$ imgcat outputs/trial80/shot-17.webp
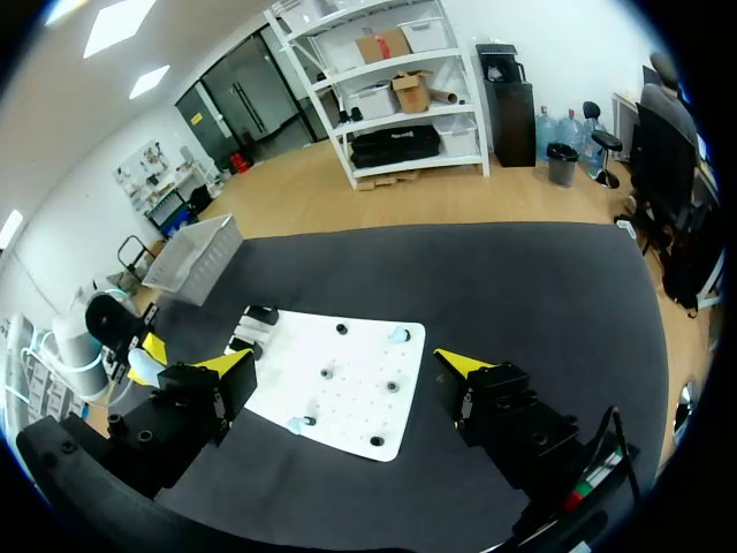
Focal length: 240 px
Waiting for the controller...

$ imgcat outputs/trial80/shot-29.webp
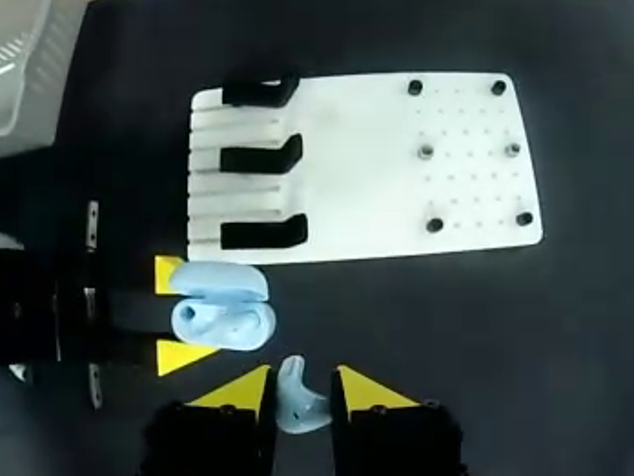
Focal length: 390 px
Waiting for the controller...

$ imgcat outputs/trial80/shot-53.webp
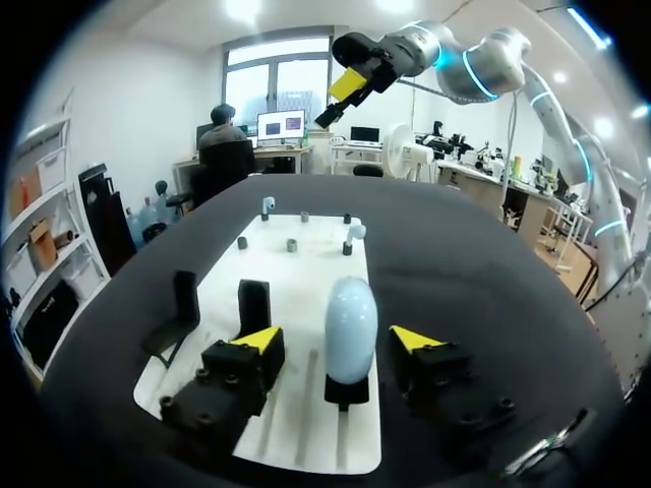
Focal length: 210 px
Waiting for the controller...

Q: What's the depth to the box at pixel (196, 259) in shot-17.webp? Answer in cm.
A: 45.4 cm
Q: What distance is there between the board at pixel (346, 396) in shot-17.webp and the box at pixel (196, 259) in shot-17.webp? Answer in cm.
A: 42.6 cm
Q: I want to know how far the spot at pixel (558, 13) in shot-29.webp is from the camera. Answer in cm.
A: 31.9 cm
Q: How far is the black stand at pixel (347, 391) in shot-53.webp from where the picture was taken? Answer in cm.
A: 8.1 cm
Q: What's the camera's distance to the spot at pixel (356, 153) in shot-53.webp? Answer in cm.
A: 208.6 cm
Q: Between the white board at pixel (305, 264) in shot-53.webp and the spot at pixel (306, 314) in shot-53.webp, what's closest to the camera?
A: the spot at pixel (306, 314) in shot-53.webp
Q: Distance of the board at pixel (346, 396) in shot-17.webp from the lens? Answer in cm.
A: 24.5 cm
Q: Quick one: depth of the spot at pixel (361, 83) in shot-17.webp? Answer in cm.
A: 159.6 cm
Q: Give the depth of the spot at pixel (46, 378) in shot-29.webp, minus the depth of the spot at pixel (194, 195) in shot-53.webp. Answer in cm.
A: -194.2 cm
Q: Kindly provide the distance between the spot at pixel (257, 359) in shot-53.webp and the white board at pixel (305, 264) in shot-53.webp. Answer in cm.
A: 13.8 cm
